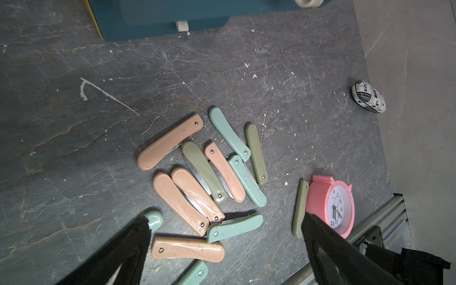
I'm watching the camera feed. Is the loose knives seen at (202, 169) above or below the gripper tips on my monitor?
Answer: above
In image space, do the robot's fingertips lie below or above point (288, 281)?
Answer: above
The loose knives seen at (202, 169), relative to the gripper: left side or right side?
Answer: left
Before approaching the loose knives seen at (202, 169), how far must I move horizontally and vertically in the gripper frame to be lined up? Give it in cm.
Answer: 3.6 centimeters to the left, then 5.6 centimeters down
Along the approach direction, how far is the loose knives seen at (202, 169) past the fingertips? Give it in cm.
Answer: ~12.3 centimeters
